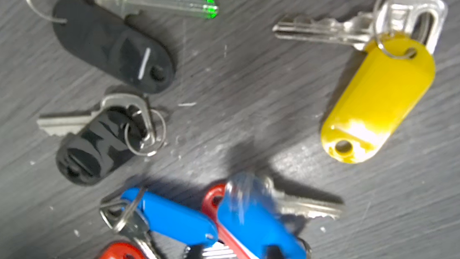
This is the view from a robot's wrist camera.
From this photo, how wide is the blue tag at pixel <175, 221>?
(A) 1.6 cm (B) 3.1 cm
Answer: A
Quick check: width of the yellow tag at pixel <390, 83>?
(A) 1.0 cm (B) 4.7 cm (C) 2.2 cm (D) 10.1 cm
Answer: C
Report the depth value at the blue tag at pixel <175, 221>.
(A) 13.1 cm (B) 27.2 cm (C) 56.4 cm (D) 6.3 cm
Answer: A
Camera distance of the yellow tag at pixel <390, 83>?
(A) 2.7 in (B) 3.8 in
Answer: B
